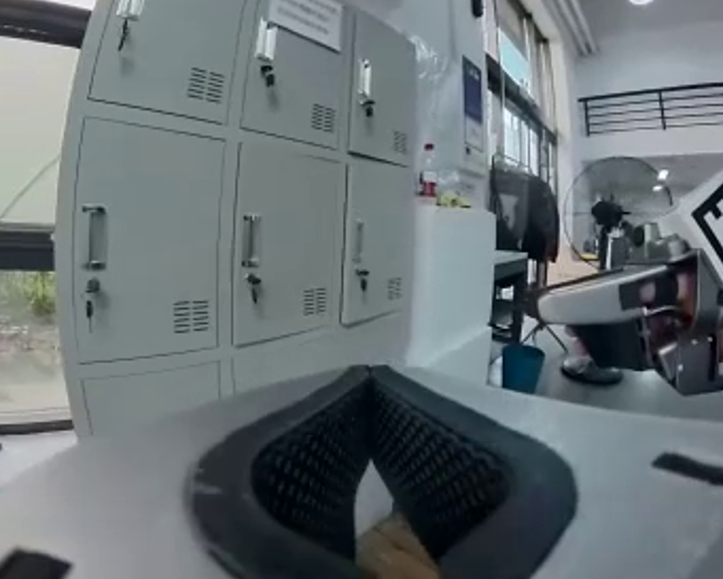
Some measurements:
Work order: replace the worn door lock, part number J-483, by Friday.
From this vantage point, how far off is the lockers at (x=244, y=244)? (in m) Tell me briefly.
About 0.64 meters.

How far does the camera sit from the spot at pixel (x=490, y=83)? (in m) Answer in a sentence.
That's 2.71 meters.

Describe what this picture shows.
A black gripper is in the foreground of a bright room, with a bank of metal storage units on the left and a fan and part of another robotic device on the right.

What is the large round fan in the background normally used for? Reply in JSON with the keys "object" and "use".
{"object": "fan", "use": "moving air to cool a room"}

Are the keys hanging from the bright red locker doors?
The locker doors are grey, not red.

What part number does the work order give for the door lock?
The part number given is J-483.

